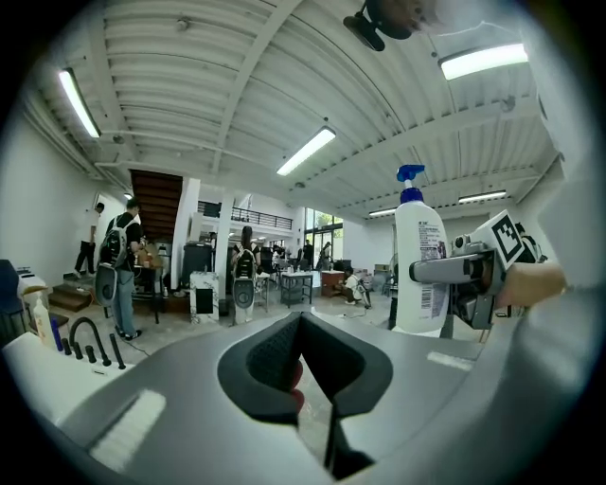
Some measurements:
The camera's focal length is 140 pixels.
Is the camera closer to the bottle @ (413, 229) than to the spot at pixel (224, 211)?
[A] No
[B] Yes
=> [B] Yes
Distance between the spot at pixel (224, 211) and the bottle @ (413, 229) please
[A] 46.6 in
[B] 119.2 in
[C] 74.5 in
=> [B] 119.2 in
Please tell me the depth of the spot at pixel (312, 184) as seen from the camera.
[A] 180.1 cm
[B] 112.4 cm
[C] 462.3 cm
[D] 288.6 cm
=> [D] 288.6 cm
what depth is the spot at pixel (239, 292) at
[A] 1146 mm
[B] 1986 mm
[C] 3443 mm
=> [B] 1986 mm
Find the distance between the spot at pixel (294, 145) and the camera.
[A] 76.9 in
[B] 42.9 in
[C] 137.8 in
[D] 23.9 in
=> [A] 76.9 in
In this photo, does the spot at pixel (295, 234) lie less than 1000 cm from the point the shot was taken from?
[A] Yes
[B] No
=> [A] Yes
